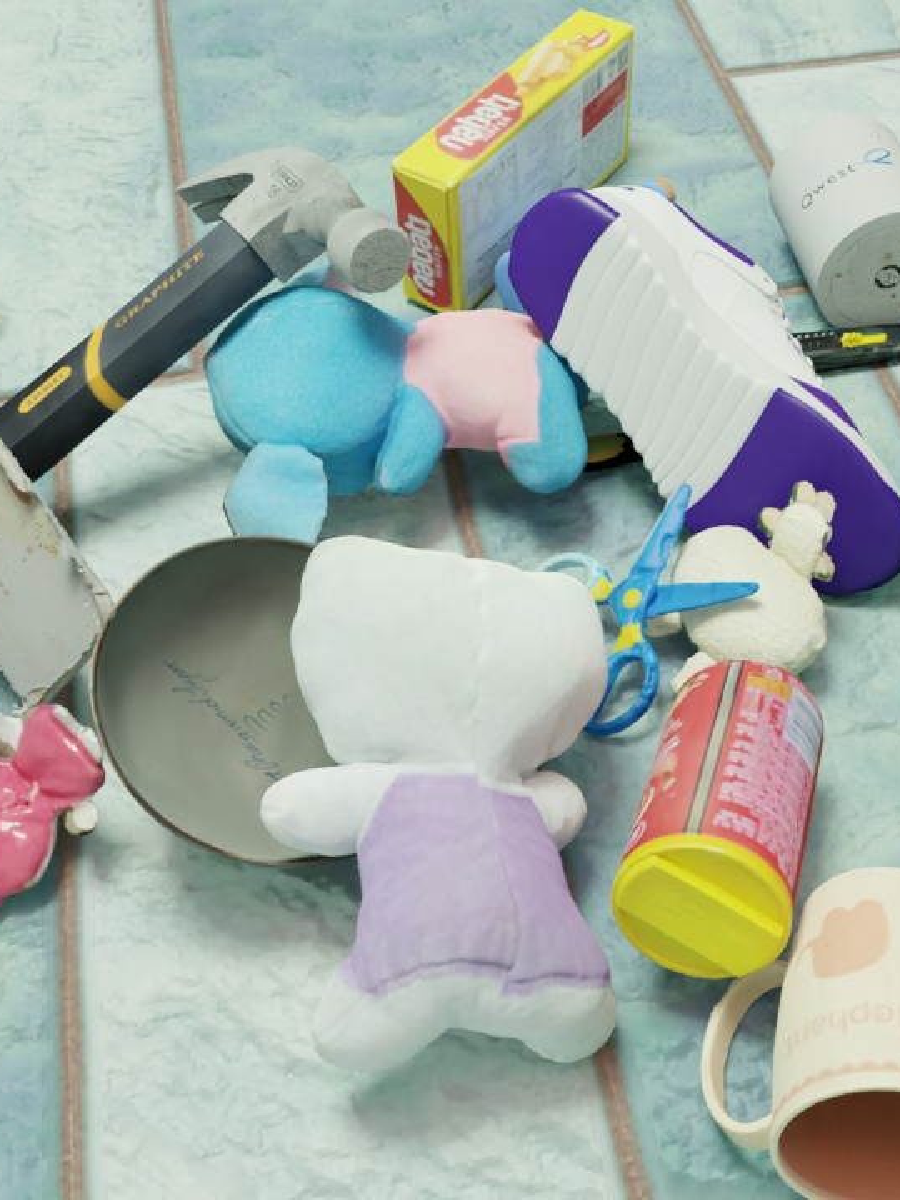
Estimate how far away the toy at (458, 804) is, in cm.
58.4
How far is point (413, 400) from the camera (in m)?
0.702
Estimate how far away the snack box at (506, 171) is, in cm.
90.0
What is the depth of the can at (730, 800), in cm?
60.3
